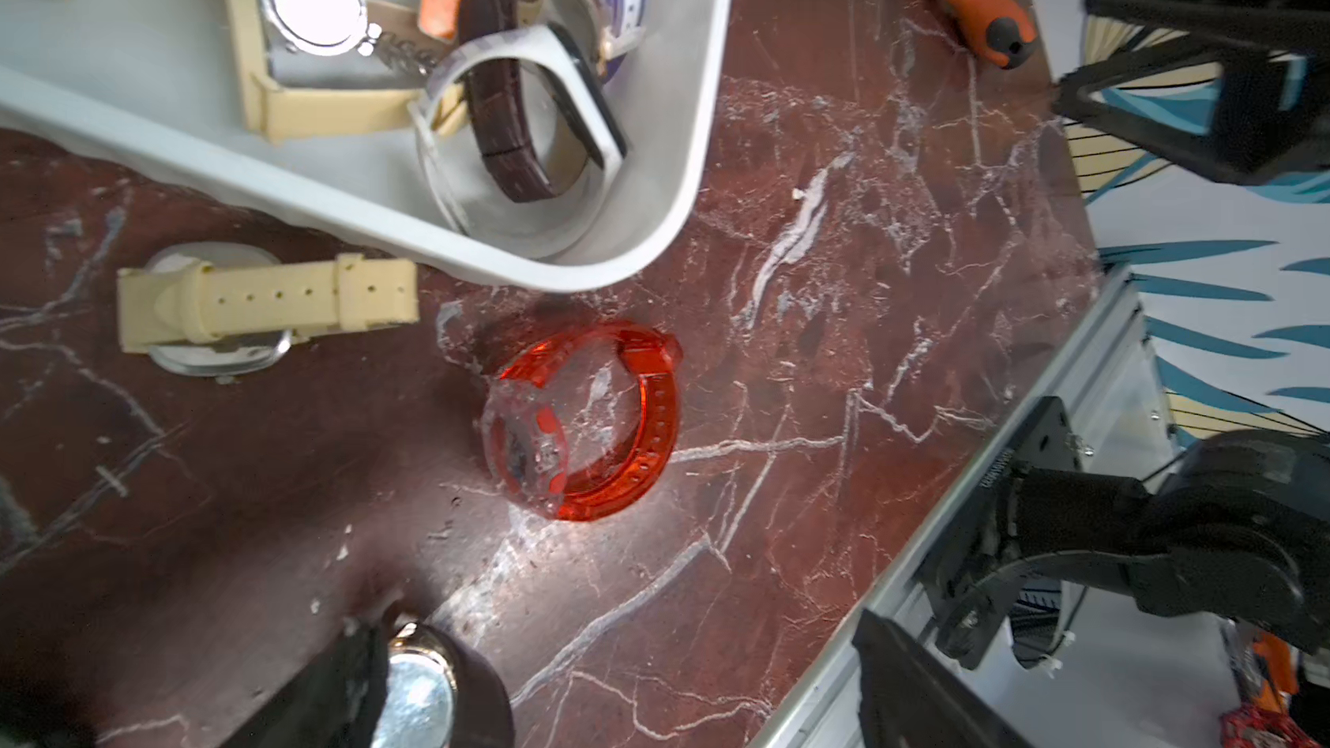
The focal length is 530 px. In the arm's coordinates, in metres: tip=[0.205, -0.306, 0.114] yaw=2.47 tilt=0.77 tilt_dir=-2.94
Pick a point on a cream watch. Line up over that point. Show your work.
Cream watch: at (265, 304)
Going straight down, the gripper lands at: (461, 527)
Offset right in the picture ~ -0.058 m
Offset up in the picture ~ 0.062 m
Picture right, in the arm's axes = (cos(yaw), sin(yaw)) = (cos(2.47), sin(2.47)) = (-0.783, 0.622)
Picture up, in the arm's axes = (-sin(yaw), cos(yaw)) = (-0.622, -0.783)
Move = offset right * picture right + offset up * picture up = -0.058 * (-0.783, 0.622) + 0.062 * (-0.622, -0.783) = (0.007, -0.085) m
Goal = tip + move = (0.205, -0.306) + (0.007, -0.085) = (0.212, -0.391) m
Distance to move = sqrt(0.007**2 + (-0.085)**2) = 0.085 m
Lined up before the move (within 0.02 m)? 0.085 >= 0.02, so no
